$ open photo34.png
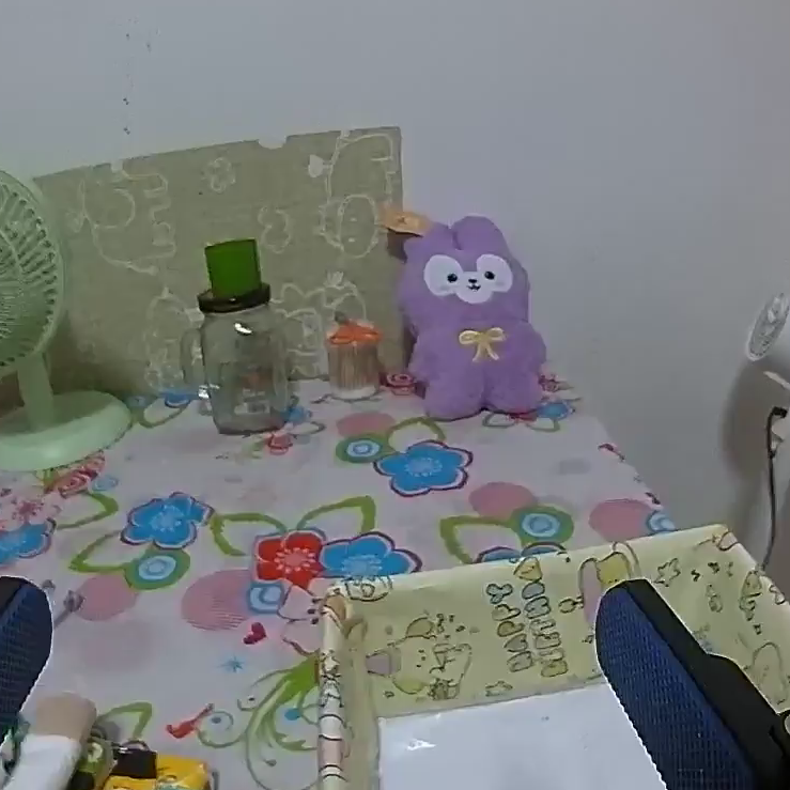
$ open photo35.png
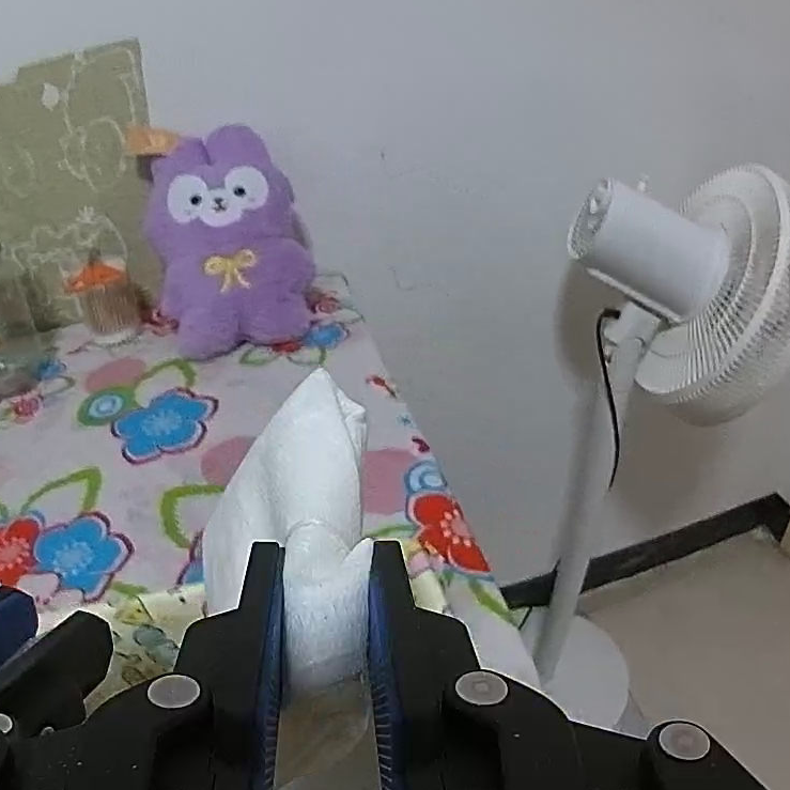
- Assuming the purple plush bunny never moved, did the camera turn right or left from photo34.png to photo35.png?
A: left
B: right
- B
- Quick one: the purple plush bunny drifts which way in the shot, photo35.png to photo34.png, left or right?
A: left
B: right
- B
